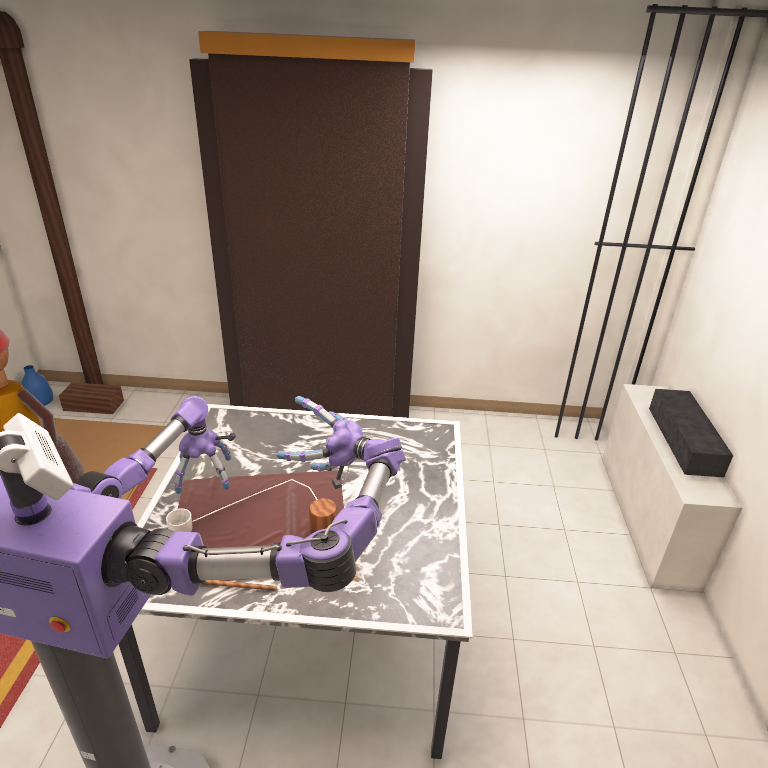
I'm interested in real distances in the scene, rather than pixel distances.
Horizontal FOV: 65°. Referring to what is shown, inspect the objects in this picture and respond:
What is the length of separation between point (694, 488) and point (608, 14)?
7.538ft

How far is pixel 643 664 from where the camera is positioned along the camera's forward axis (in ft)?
8.46

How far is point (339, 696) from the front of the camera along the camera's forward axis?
2413 millimetres

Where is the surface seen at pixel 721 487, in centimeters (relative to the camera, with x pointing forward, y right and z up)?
(273.8, 152.9, -46.9)

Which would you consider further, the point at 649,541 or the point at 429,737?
the point at 649,541

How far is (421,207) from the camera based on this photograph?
3.22 metres

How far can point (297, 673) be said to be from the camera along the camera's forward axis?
2490mm

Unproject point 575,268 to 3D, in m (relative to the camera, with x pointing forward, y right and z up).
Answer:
(3.613, 1.145, 0.690)

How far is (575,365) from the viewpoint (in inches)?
155.69

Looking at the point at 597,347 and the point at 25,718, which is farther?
the point at 597,347

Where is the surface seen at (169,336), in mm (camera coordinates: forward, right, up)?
(4057, -1440, 319)

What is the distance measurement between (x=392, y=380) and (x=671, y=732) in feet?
7.41

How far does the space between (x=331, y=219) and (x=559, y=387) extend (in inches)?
74.35

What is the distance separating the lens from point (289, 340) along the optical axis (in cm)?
368.9

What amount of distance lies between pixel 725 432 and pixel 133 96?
3.48 m

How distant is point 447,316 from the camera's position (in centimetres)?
383.6

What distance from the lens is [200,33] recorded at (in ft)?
9.31

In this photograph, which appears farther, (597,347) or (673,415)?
(597,347)

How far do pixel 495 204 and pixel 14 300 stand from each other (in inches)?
123.61

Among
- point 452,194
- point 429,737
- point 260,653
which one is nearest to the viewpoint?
point 429,737

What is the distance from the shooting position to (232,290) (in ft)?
11.65

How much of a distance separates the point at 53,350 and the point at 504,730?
3.67 meters

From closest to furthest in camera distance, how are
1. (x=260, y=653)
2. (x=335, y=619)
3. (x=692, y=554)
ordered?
(x=335, y=619), (x=260, y=653), (x=692, y=554)
